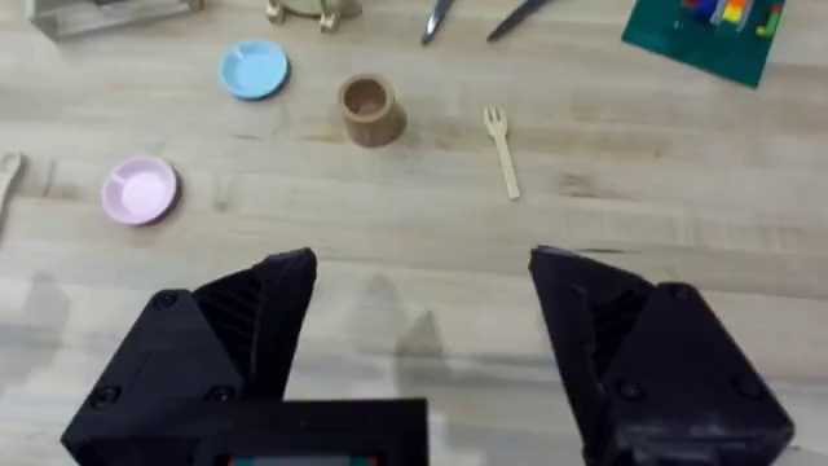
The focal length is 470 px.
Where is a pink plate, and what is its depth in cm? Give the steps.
Location: (140, 190)
Opposite edges: (101, 190), (179, 190)
Apparent size = 179 - 101 = 78 px
True size ≈ 8.5 cm
Depth = focal length * true size / apparent size = 470 * 8.5 / 78 = 51.2 cm
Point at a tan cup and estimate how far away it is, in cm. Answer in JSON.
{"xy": [371, 110], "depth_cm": 51.2}
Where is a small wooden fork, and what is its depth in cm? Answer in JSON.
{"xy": [502, 148], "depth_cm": 52.3}
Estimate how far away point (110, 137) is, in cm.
54.2
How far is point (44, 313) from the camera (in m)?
0.486
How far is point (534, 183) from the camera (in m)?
0.513
